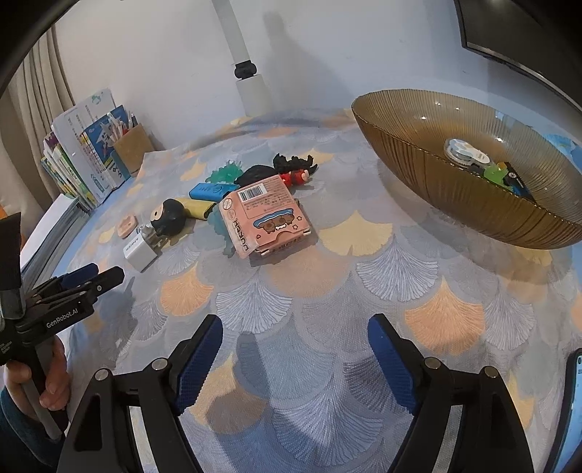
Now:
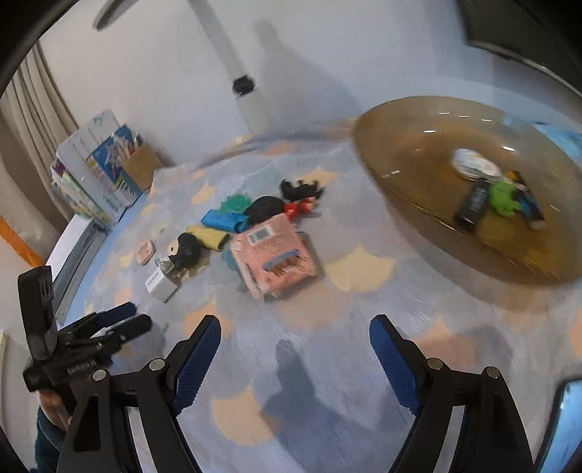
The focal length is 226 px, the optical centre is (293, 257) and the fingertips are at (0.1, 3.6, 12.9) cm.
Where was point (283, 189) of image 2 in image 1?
[277, 163]
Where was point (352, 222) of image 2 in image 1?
[347, 195]
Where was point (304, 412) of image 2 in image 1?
[295, 388]
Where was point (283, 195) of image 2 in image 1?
[276, 168]
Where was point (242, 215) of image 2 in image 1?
[233, 185]
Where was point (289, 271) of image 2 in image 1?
[282, 229]
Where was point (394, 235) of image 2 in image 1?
[391, 206]
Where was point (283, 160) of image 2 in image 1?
[279, 140]
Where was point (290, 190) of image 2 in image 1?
[284, 164]
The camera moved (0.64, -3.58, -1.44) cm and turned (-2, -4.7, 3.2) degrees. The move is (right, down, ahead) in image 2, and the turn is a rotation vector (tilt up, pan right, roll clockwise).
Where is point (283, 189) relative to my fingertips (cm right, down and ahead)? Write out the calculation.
Match in image 1: (277, 163)
Lens distortion: too large to triangulate
Depth ~ 24.2 cm
Right of the camera ~ -1.1 cm
Down from the camera ~ -7.5 cm
Offset = (right, down, depth) - fingertips = (-1.1, -7.5, 24.2) - (0.1, 3.6, 12.9) = (-1.2, -11.1, 11.3) cm
If I closed now, would that point be between the fingertips? no
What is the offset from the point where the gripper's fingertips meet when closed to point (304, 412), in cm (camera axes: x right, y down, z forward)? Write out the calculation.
Match in image 1: (295, 388)
Lens distortion: too large to triangulate
Depth ~ 12.4 cm
Right of the camera ~ 0.7 cm
Down from the camera ~ 10.3 cm
Offset = (right, down, depth) - fingertips = (0.7, 10.3, 12.4) - (0.1, 3.6, 12.9) = (0.6, 6.7, -0.5) cm
If I closed now, would that point be between the fingertips? no
